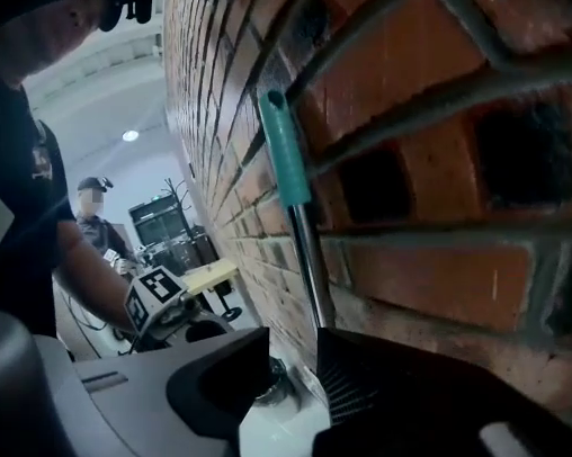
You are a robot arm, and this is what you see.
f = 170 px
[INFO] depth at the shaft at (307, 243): 13 centimeters
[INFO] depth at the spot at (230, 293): 257 centimeters
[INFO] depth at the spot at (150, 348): 17 centimeters
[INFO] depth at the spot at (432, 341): 8 centimeters
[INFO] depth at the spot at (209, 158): 44 centimeters
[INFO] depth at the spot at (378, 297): 11 centimeters
